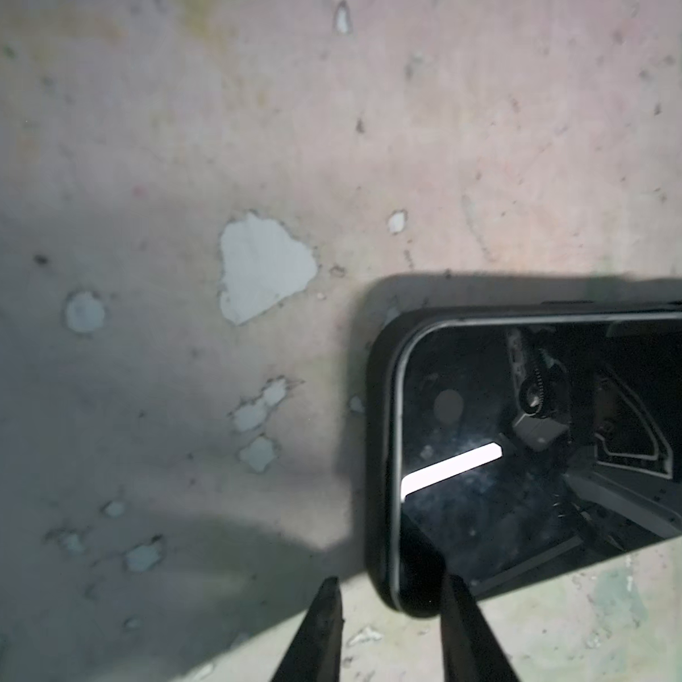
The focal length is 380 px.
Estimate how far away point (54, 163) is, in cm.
6.2
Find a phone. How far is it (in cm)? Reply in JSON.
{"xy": [568, 427], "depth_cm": 10.2}
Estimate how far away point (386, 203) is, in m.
0.084
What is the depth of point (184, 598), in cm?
8.5
